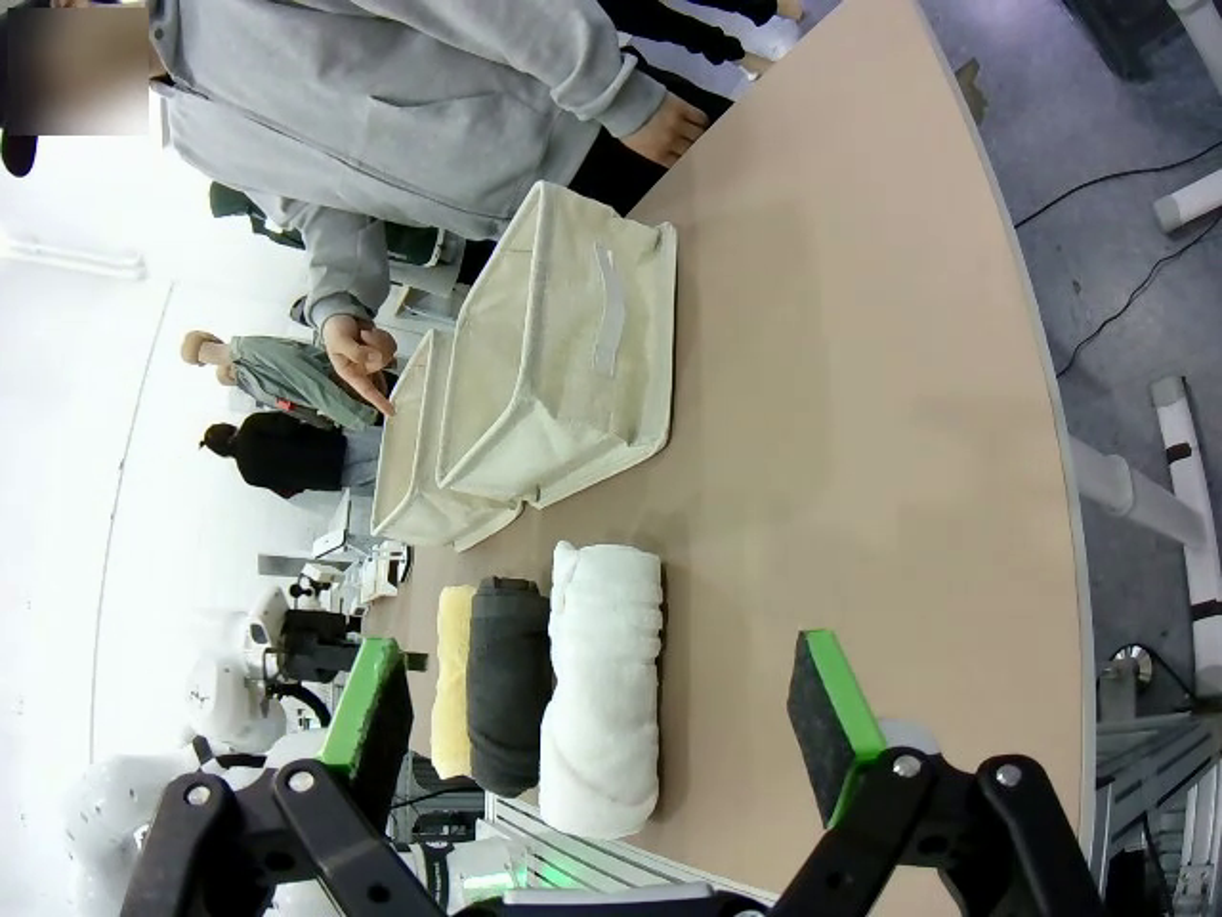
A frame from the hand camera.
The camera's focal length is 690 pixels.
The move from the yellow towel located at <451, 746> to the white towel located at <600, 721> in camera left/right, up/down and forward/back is 17.7 cm right, 14.5 cm up and 28.7 cm back.
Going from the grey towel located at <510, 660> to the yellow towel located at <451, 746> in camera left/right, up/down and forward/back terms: 8.9 cm left, 13.7 cm down and 10.7 cm forward.
